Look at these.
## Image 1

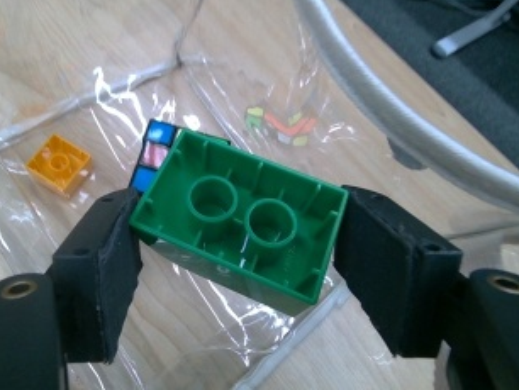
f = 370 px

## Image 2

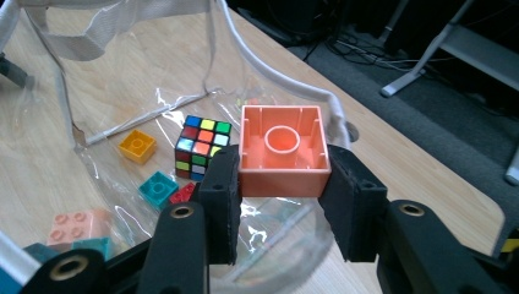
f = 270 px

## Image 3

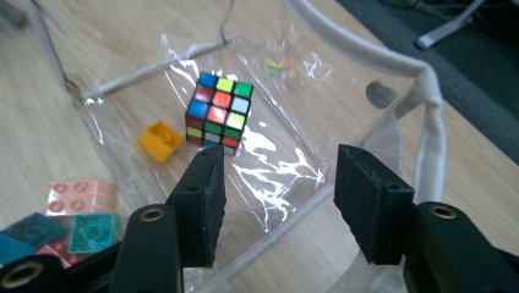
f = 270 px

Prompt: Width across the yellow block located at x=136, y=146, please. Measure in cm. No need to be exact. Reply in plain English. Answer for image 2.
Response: The yellow block located at x=136, y=146: about 4 cm.

